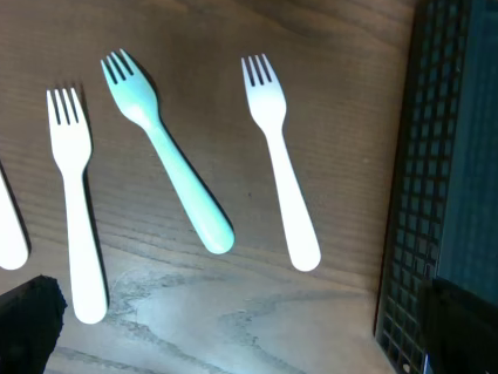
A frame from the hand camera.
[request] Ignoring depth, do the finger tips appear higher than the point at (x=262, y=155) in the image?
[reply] No.
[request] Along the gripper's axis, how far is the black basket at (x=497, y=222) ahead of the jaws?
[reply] Looks like 16.9 cm.
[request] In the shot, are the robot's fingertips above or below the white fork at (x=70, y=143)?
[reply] The robot's fingertips appear below the white fork at (x=70, y=143) in the shot.
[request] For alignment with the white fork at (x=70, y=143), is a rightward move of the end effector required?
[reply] No.
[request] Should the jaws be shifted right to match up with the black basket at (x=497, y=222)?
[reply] Yes.
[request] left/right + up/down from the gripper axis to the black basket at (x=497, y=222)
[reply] It's 20.0 cm to the right and 9.5 cm down.
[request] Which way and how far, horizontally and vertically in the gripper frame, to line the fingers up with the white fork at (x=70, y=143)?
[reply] Aligning the claw with the white fork at (x=70, y=143) in the tool frame takes 11.3 cm to the left and 3.0 cm down.
